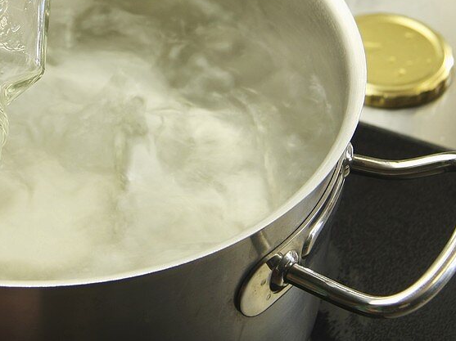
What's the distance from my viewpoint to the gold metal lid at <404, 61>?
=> Approx. 69.9 centimetres
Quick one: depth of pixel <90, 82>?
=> Approx. 65.4 centimetres
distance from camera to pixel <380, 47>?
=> Approx. 70.4 centimetres
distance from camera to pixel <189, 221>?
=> Approx. 57.5 centimetres
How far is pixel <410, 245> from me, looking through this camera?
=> Approx. 62.2 centimetres
